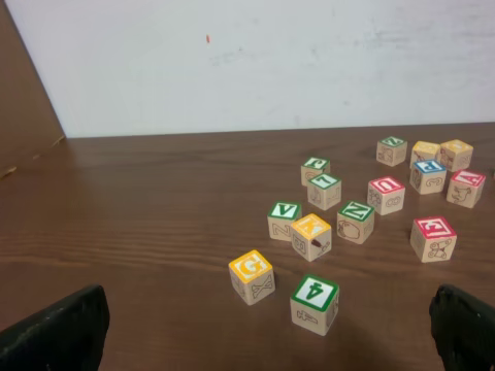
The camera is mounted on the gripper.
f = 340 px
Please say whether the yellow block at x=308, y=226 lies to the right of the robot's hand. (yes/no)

Yes.

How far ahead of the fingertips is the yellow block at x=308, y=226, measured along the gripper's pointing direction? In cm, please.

21.2 centimetres.

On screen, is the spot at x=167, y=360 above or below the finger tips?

Below.

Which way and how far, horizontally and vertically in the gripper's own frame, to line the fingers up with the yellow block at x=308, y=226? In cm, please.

4.2 centimetres right, 11.1 centimetres down.

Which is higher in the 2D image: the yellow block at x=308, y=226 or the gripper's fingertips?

The yellow block at x=308, y=226.

